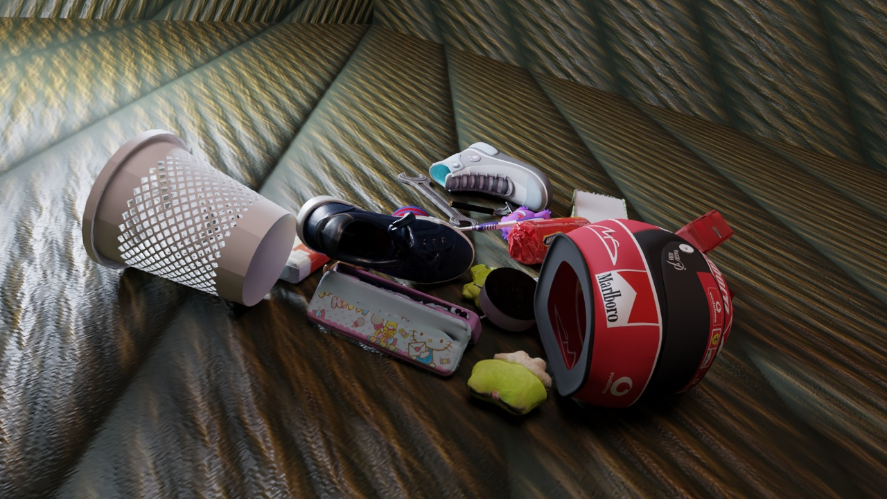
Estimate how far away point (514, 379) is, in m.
0.74
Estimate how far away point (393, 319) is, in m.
0.78
